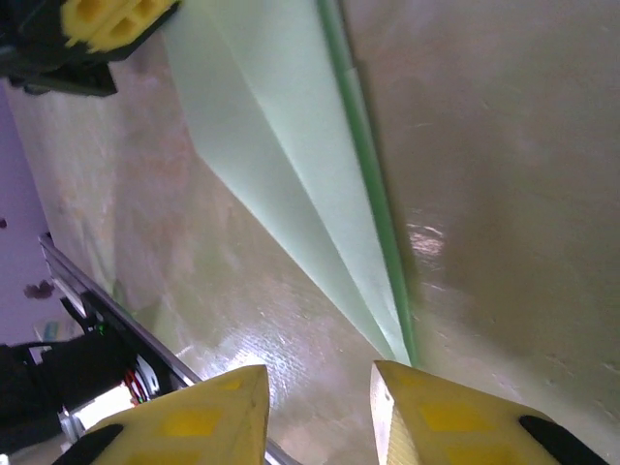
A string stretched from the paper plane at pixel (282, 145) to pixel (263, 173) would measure 1.7 centimeters.
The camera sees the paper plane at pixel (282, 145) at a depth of 13.3 centimeters.
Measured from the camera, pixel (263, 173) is 14.6 centimeters away.
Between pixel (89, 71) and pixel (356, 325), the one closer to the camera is pixel (356, 325).
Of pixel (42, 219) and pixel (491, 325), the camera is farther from pixel (42, 219).
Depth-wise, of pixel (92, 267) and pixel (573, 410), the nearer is pixel (573, 410).
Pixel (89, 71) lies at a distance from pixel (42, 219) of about 52.0 centimeters.
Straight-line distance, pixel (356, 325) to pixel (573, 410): 6.5 centimeters.
